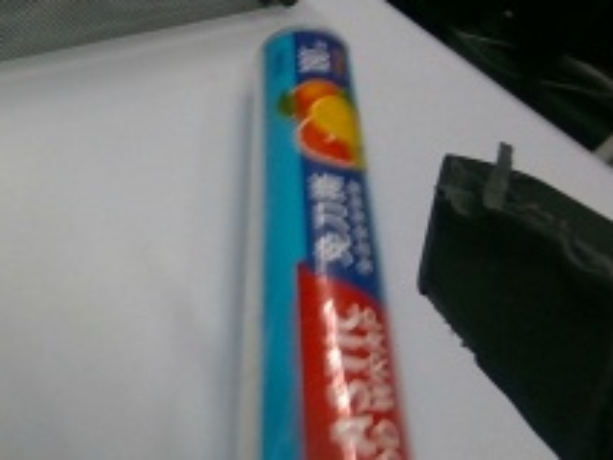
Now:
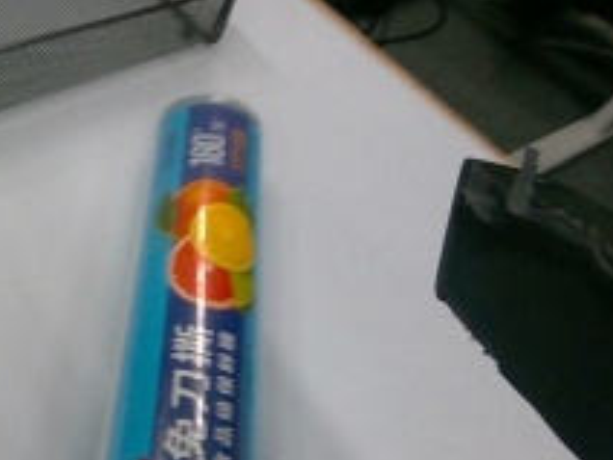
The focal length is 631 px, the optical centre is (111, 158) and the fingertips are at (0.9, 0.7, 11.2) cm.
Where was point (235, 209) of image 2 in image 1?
[346, 102]
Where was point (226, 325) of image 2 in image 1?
[353, 177]
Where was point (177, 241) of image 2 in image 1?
[300, 121]
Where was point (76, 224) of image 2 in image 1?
[190, 131]
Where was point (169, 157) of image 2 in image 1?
[279, 67]
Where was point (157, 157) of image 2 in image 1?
[266, 70]
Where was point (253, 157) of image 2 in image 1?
[350, 76]
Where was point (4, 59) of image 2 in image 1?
out of view
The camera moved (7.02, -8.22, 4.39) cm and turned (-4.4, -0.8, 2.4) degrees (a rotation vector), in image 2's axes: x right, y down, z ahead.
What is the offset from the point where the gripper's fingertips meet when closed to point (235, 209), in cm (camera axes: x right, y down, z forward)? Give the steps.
In image 1: (346, 102)
Lens distortion: small
Corrected for the turn = (346, 102) rotated by (4.4, 0.8, -2.4) degrees = (355, 42)
Disparity in y = 42 - 209 = -167 px
Pixels from centre = 42 - 158 = -116 px
Depth = (focal length * move down - pixels from centre * move ahead) / disparity = (631 * (-8.22) - (-116) * 4.39) / (-167) = (-5186.82 - (-509.24)) / (-167) = -4677.58 / (-167) = 28.0 cm
Right of the camera = (x - centre x) * depth / focal length = (235 - 111) * 28.0 / 631 = 5.5 cm
Down from the camera = (y - centre y) * depth / focal length = (209 - 158) * 28.0 / 631 = 2.3 cm
From the fingertips = (right, down, depth) - fingertips = (5.5, 2.3, 28.0) - (0.9, 0.7, 11.2) = (4.6, 1.6, 16.8) cm
Would the fingertips close on that exact spot? no
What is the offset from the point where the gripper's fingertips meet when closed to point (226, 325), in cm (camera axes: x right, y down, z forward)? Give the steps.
In image 1: (353, 177)
Lens distortion: small
Corrected for the turn = (353, 177) rotated by (4.4, 0.8, -2.4) degrees = (363, 118)
Disparity in y = 118 - 325 = -207 px
Pixels from centre = 118 - 158 = -40 px
Depth = (focal length * move down - pixels from centre * move ahead) / disparity = (631 * (-8.22) - (-40) * 4.39) / (-207) = (-5186.82 - (-175.6)) / (-207) = -5011.22 / (-207) = 24.2 cm
Right of the camera = (x - centre x) * depth / focal length = (226 - 111) * 24.2 / 631 = 4.4 cm
Down from the camera = (y - centre y) * depth / focal length = (325 - 158) * 24.2 / 631 = 6.4 cm
From the fingertips = (right, down, depth) - fingertips = (4.4, 6.4, 24.2) - (0.9, 0.7, 11.2) = (3.5, 5.7, 13.0) cm
Would the fingertips close on that exact spot? no
